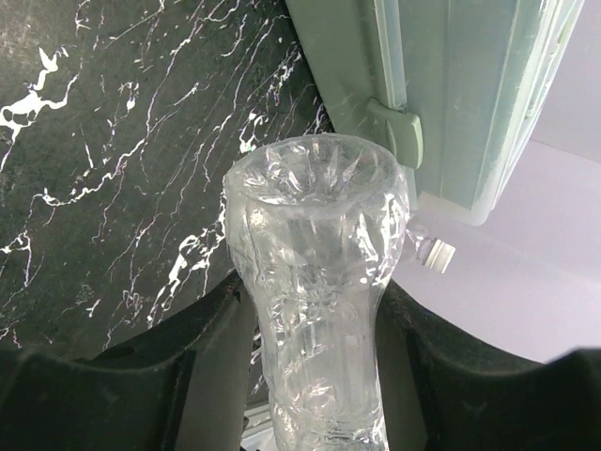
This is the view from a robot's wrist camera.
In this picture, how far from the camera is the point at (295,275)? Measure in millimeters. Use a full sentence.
In camera coordinates, the point at (295,275) has a depth of 123mm.
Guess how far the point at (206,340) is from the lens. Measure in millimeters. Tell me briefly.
The point at (206,340) appears at a camera distance of 84mm.
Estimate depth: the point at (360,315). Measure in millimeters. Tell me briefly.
The depth of the point at (360,315) is 131mm.
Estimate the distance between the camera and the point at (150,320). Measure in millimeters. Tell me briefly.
From the lens, the point at (150,320) is about 395mm away.
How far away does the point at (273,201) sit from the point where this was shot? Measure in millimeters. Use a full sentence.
From where the picture was taken, the point at (273,201) is about 125mm away.
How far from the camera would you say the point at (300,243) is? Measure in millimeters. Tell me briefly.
The camera is separated from the point at (300,243) by 119mm.
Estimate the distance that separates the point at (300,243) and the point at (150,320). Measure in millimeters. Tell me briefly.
The point at (300,243) and the point at (150,320) are 323mm apart.
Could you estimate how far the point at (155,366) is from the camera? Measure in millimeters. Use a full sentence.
In this image, the depth of the point at (155,366) is roughly 61mm.
